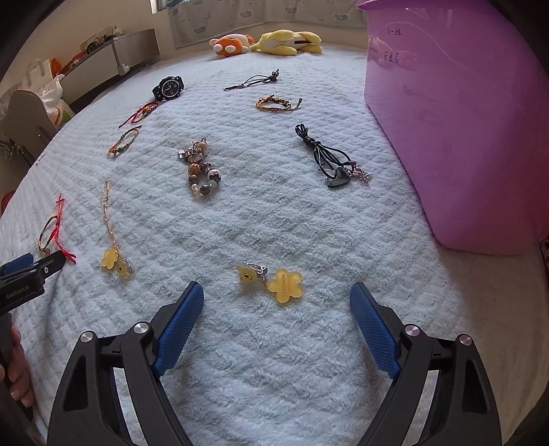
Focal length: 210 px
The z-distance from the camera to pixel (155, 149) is two hundred eight millimetres.
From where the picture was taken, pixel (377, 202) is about one hundred fifty-five millimetres away.
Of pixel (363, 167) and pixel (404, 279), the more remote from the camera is pixel (363, 167).
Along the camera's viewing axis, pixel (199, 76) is three hundred ninety-seven millimetres out.
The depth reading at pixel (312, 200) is one hundred fifty-four millimetres.
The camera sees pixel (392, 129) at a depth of one hundred eighty-seven millimetres.
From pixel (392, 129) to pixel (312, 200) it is one hundred forty millimetres.
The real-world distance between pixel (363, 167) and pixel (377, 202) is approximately forty-five millimetres.
